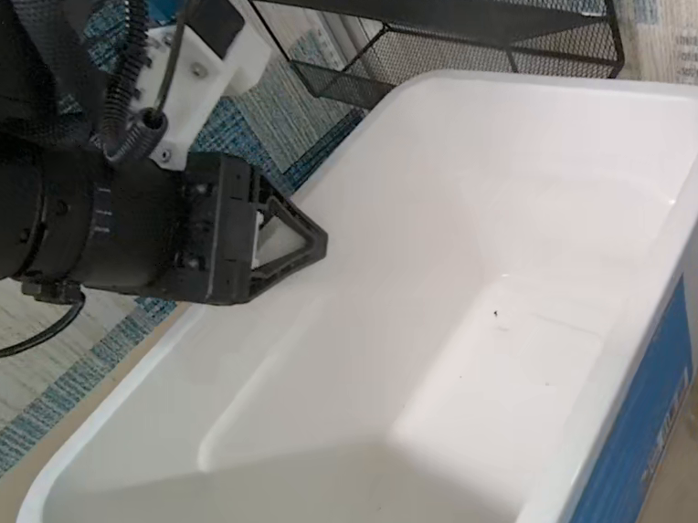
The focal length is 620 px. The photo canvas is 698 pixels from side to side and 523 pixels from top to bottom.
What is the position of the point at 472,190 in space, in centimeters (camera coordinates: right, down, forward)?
(9.2, -4.9, 44.9)

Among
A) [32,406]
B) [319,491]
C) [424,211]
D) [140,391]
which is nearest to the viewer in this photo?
[140,391]

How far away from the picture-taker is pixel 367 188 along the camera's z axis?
0.415m

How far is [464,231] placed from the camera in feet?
1.524

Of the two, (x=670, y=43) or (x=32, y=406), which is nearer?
(x=670, y=43)

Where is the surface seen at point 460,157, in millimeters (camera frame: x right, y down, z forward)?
(81, -70, 436)

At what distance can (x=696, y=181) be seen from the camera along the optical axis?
25.5 centimetres

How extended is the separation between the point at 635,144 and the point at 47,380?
0.635m

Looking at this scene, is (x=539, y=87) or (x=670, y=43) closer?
(x=539, y=87)

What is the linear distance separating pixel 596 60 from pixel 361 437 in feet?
1.139

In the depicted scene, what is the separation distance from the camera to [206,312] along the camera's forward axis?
36.8 cm

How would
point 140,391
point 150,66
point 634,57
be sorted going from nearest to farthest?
point 150,66 < point 140,391 < point 634,57

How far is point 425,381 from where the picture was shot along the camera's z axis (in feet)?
1.504

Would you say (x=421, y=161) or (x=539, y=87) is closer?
(x=539, y=87)

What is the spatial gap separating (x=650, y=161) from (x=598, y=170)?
38 millimetres

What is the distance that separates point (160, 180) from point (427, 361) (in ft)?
0.738

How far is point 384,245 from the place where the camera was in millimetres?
425

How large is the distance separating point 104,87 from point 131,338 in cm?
54.3

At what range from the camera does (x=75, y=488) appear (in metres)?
0.331

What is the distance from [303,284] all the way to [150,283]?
0.098 meters

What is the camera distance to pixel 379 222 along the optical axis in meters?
0.421

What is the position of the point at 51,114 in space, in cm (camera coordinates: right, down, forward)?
(-9.9, -5.0, 26.1)

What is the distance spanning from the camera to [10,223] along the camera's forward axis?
0.271 metres
